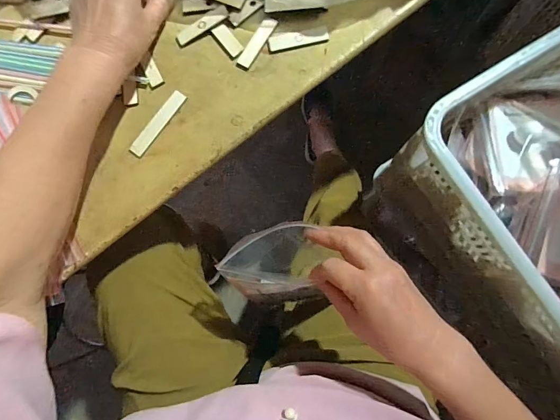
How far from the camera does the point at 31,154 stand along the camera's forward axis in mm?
262

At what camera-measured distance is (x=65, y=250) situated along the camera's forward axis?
1.138 feet

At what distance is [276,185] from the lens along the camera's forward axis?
3.648ft

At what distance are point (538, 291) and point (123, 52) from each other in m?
0.50

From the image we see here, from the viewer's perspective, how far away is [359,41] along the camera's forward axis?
36.6cm

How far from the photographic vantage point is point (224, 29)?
373mm

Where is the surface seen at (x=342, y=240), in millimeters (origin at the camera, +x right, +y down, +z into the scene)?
(57, 28, 330)

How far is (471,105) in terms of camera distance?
550 mm

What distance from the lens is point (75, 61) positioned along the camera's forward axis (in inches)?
11.58

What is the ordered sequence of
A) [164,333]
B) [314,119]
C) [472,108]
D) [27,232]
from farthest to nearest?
[314,119] > [472,108] > [164,333] > [27,232]

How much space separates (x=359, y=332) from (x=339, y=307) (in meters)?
0.03

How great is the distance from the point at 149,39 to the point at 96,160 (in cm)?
13.6

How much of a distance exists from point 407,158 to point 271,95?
29.5 cm

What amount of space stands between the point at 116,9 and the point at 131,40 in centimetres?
2.7

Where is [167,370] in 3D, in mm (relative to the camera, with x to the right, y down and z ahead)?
(-139, 196, 426)

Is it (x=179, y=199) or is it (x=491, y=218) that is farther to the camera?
(x=179, y=199)

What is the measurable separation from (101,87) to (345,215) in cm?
49.1

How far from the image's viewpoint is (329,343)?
488mm

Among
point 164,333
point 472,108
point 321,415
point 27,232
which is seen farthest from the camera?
point 472,108

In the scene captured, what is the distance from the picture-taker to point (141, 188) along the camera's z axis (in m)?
0.36

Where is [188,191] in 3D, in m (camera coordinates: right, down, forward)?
(-0.289, -0.058, 1.083)

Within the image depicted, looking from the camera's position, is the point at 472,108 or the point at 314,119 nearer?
the point at 472,108
